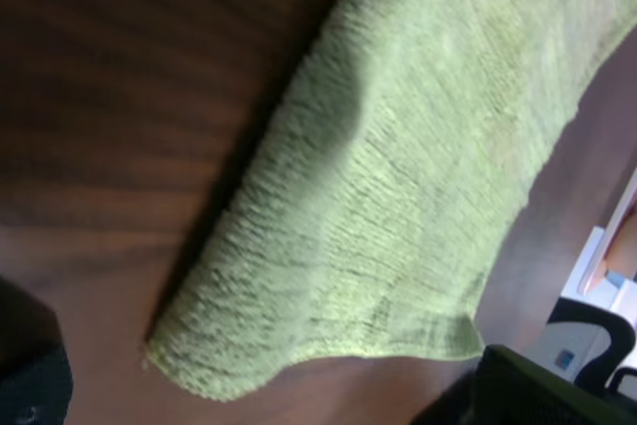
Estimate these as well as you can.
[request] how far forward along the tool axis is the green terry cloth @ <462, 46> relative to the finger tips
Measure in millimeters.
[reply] 113 mm
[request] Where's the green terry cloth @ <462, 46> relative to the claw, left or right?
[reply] Right
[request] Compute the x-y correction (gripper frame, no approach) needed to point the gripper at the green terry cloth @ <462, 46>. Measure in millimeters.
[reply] Right: 77 mm, up: 53 mm
